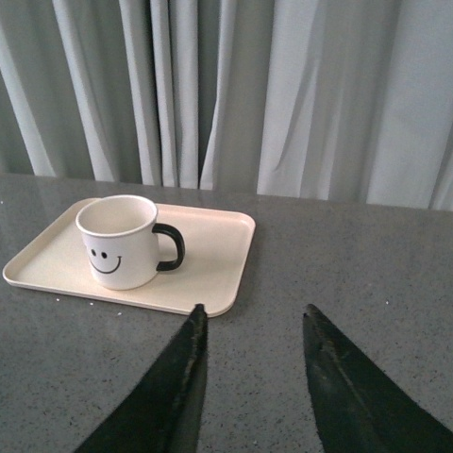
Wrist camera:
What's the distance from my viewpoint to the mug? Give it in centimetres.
43.3 cm.
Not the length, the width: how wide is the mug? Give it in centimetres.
10.0 cm.
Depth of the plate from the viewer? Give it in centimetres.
50.9 cm.
